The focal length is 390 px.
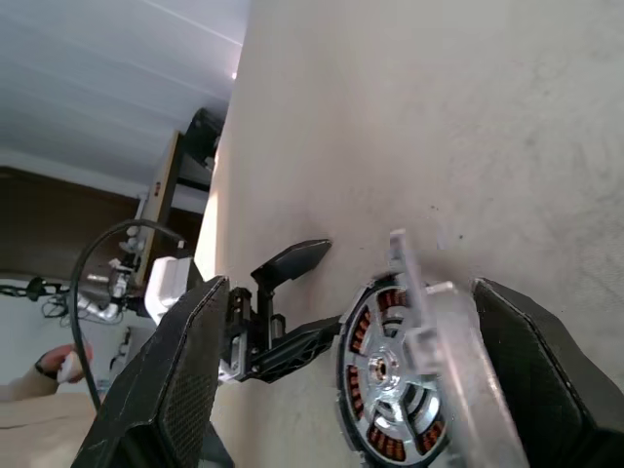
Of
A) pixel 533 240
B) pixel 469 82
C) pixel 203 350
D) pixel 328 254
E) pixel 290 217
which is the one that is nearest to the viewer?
pixel 203 350

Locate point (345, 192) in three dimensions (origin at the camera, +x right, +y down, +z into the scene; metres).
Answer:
(0.030, -0.031, 0.297)

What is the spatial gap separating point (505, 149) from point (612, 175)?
5.1 centimetres

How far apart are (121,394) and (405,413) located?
132 mm

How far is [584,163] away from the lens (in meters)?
0.149

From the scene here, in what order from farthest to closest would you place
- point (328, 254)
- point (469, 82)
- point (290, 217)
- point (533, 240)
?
point (290, 217), point (328, 254), point (469, 82), point (533, 240)

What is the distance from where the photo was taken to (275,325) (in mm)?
298

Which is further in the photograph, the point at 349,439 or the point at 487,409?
the point at 349,439

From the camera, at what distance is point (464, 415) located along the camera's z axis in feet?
0.282

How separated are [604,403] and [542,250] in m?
0.103

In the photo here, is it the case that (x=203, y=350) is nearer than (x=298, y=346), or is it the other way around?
(x=203, y=350)

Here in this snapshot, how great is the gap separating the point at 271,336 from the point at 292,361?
0.134ft

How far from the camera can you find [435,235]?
20.7cm

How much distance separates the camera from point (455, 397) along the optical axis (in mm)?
90

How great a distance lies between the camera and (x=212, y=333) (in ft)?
0.280

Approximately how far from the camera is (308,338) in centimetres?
24.1

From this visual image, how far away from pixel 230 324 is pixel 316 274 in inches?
3.05

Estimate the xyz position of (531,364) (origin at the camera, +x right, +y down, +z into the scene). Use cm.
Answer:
(4.3, 2.5, 7.3)

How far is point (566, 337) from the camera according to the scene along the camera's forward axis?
0.238 ft

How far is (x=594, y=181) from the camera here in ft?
0.469

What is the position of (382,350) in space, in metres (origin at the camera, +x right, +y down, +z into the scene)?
(0.037, 0.057, 0.185)

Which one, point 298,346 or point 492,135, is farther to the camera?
point 298,346
